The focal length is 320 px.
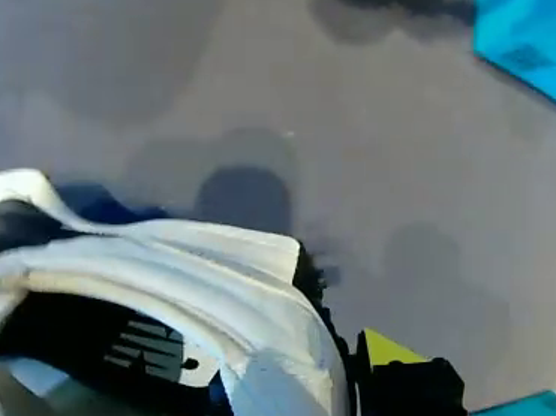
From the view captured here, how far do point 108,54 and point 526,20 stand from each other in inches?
13.54

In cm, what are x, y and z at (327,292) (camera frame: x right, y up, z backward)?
(3.9, -6.9, -25.0)

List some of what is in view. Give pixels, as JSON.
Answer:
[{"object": "sneaker", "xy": [123, 326]}]

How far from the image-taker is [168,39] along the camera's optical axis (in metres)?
0.220

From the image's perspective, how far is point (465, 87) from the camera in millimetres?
238

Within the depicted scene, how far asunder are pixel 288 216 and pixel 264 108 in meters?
0.084

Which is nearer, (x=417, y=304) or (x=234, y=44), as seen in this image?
(x=234, y=44)

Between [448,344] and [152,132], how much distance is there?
0.335m

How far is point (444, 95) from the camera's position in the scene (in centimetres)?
23.8

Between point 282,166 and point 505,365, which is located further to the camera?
point 505,365

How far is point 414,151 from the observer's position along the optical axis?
0.792ft

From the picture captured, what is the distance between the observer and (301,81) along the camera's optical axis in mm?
230

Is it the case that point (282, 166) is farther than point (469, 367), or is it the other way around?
point (469, 367)

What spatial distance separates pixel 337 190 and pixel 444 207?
9.9 cm

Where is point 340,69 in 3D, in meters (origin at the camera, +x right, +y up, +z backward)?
(0.046, 0.111, -0.231)

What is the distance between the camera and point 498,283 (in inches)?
10.29

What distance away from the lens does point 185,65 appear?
0.224m

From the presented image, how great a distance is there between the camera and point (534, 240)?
260mm
